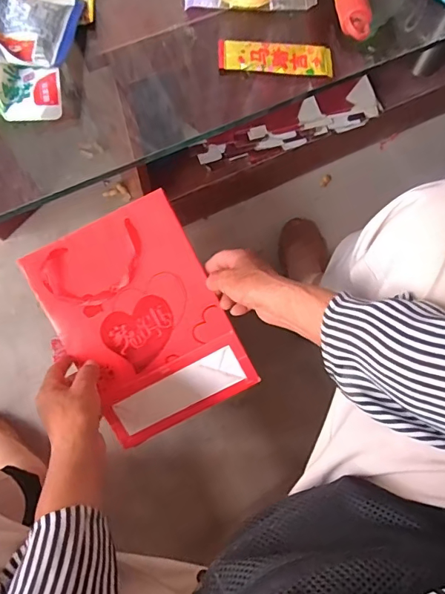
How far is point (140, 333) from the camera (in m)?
0.52
